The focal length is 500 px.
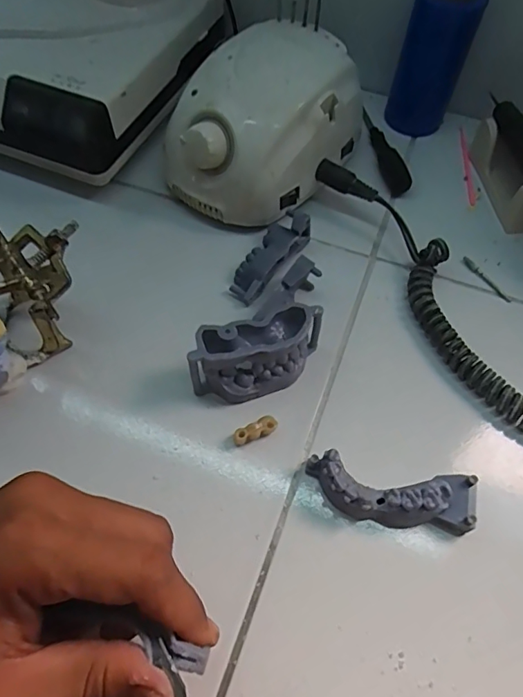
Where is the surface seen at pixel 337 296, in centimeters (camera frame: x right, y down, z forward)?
(5.2, -3.6, 34.3)

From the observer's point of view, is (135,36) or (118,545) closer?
(118,545)

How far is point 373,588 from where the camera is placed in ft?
0.821

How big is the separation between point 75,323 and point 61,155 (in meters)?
0.122

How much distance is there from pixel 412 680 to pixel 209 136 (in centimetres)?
31.9

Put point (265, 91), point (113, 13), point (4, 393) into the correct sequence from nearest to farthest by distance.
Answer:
point (4, 393)
point (265, 91)
point (113, 13)

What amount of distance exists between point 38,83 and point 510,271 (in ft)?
1.138

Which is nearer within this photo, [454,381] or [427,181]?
[454,381]

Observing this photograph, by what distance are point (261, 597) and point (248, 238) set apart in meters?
0.232

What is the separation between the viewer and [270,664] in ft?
0.766

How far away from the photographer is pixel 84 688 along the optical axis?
184 millimetres

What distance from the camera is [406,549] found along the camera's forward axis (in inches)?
10.21

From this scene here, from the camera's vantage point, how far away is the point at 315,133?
1.113 feet

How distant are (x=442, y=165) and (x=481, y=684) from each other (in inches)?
13.99

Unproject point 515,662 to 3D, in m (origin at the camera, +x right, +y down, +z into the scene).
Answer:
(0.119, 0.147, 0.234)

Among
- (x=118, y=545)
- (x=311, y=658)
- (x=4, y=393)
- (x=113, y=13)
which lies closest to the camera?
(x=118, y=545)

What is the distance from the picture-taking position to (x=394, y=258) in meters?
0.359

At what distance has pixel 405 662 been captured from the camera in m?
0.233

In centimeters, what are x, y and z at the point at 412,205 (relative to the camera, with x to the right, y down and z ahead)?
(11.6, -11.1, 38.5)

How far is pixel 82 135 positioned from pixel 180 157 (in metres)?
0.067

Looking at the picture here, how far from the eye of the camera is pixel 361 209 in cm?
37.4

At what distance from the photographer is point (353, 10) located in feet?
1.635

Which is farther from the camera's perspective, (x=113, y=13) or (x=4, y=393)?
(x=113, y=13)
